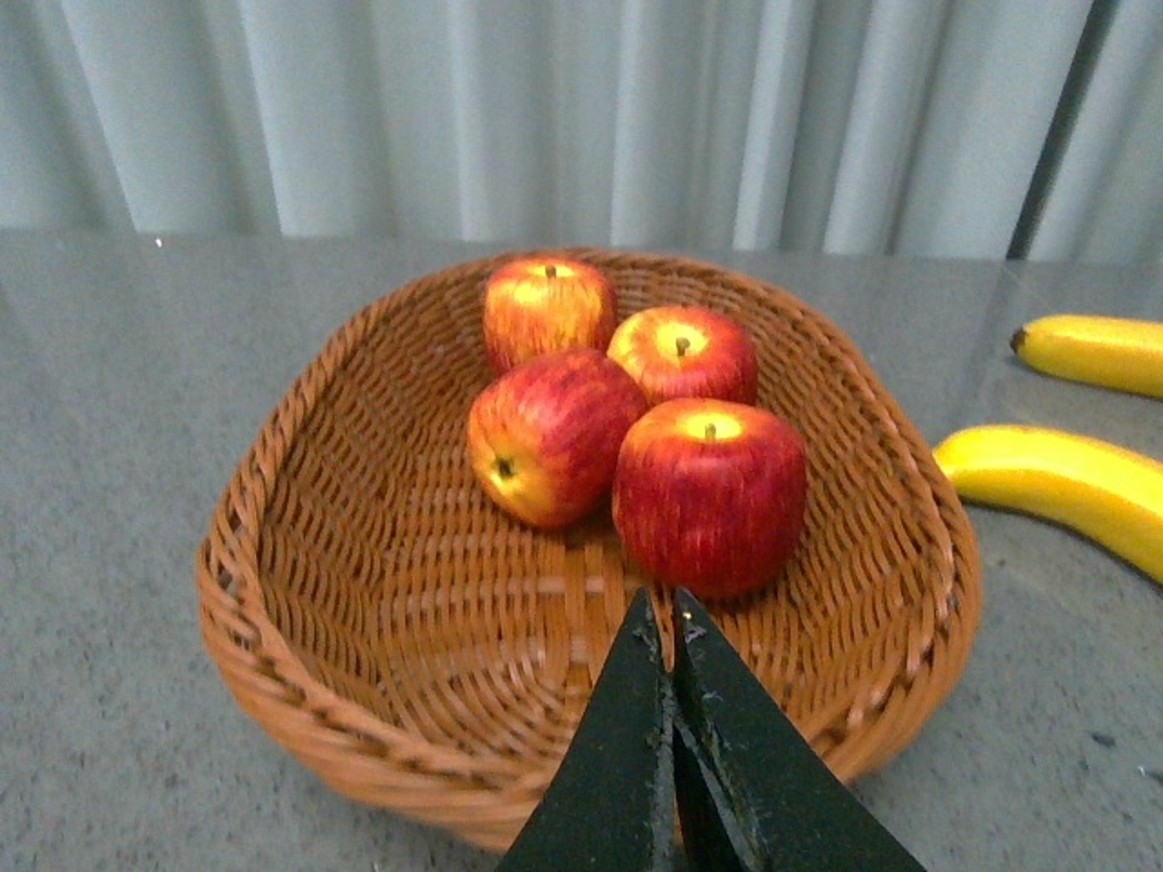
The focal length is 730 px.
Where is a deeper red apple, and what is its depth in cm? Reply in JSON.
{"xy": [680, 349], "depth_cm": 31.2}
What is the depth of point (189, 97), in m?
0.626
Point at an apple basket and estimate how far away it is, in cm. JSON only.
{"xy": [409, 636], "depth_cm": 25.3}
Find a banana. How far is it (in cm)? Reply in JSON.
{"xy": [1083, 482], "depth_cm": 30.7}
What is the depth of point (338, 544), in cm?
26.7
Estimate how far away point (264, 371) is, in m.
0.444
